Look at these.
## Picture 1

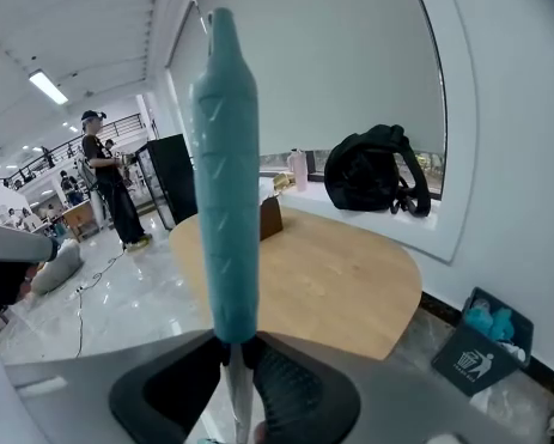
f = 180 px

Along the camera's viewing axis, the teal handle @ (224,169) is 2.3 inches out.
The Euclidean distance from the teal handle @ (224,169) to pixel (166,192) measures 77.0 inches.
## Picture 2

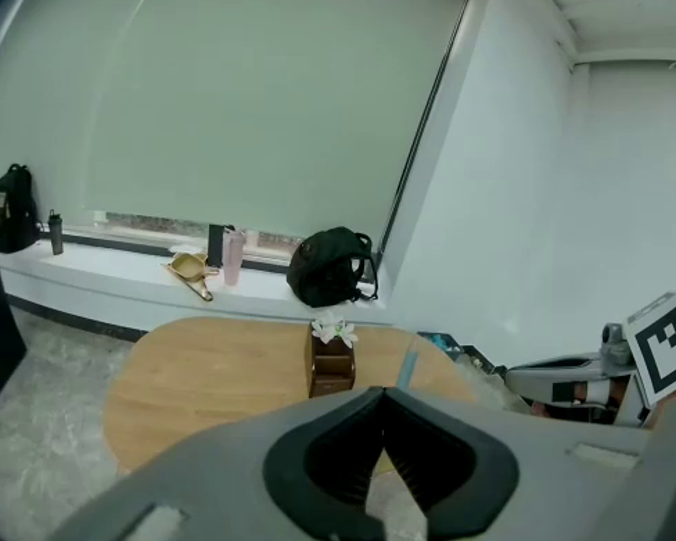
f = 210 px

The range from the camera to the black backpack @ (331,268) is 34.9 inches.
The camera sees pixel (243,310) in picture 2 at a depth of 36.2 inches.
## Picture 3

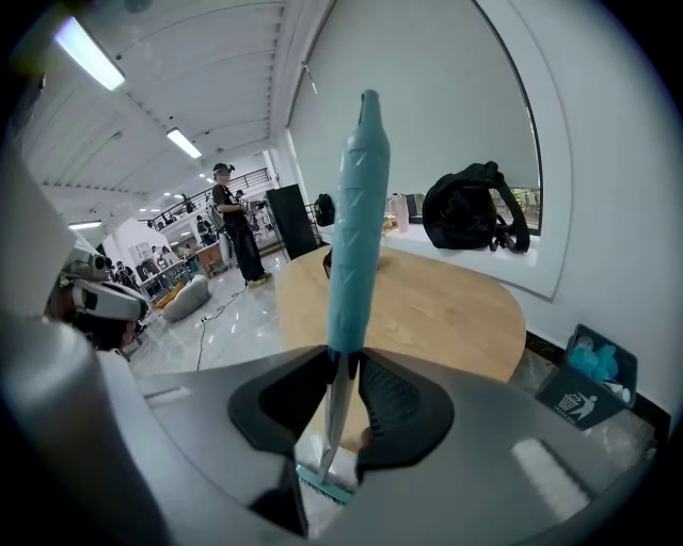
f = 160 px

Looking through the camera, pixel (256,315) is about 53.9 inches away.
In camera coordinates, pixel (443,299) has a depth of 12.3 inches.
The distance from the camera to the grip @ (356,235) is 2.9 inches.
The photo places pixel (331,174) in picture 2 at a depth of 39.3 inches.
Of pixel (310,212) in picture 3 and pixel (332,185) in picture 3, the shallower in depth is pixel (332,185) in picture 3.
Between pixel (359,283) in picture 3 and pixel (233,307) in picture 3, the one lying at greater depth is pixel (233,307) in picture 3.
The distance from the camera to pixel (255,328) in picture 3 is 46.4 inches.
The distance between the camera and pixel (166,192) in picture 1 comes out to 64.7 inches.
